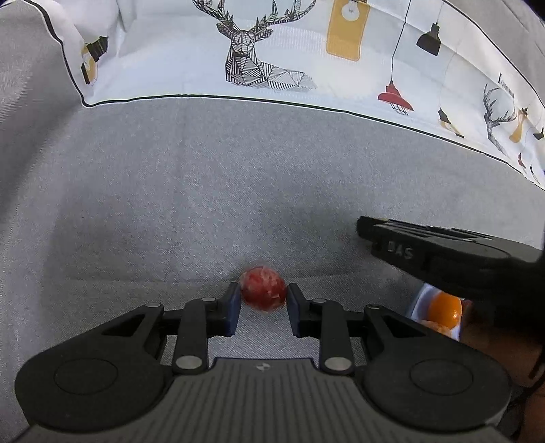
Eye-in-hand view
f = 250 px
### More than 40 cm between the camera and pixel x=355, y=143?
No

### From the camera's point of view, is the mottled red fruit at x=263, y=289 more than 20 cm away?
No

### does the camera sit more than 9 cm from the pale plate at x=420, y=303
Yes

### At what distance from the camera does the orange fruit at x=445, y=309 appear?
17.8 cm

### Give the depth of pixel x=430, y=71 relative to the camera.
34.0 cm

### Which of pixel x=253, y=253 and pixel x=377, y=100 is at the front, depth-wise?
Pixel x=253, y=253

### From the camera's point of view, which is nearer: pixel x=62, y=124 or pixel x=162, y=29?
Pixel x=62, y=124

